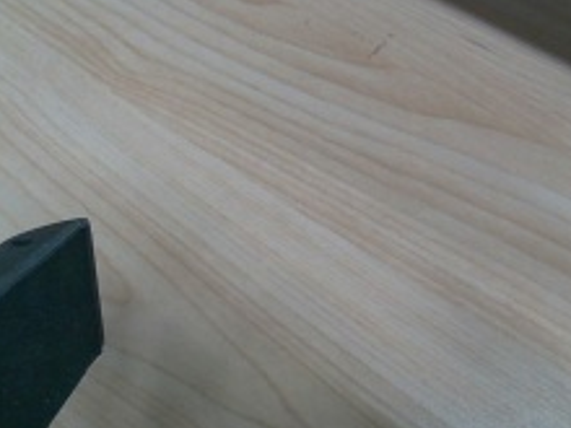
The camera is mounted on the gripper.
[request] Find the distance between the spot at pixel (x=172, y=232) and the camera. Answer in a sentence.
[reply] That's 6.2 inches.
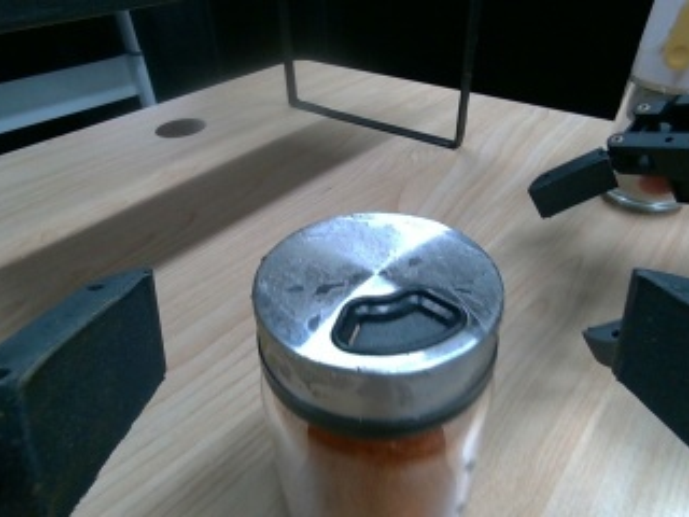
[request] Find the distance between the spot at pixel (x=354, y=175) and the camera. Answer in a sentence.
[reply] That's 15.2 inches.
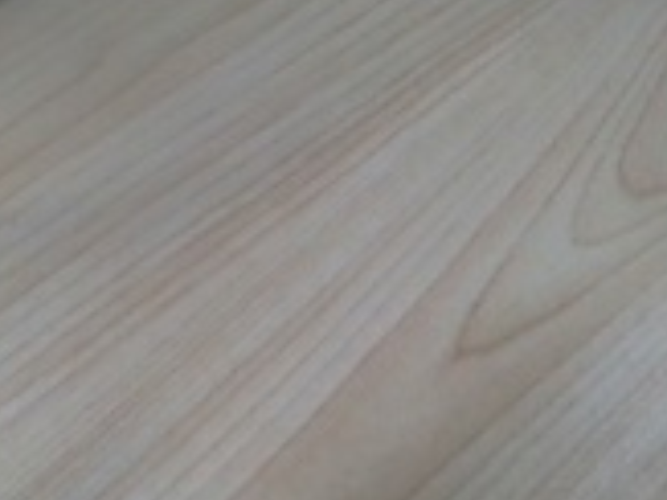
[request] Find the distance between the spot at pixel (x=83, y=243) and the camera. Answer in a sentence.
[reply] That's 7.2 inches.
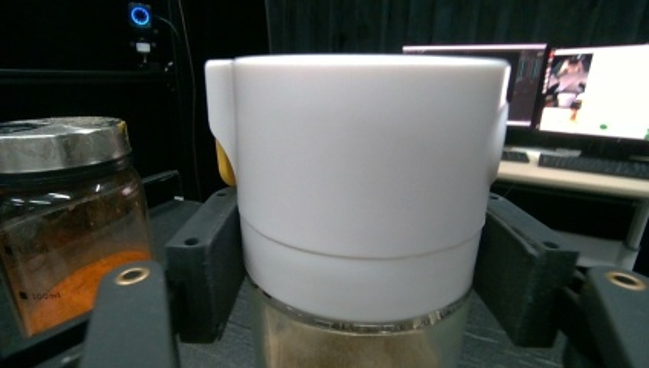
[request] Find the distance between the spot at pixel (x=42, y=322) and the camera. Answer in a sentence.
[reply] That's 5.2 inches.
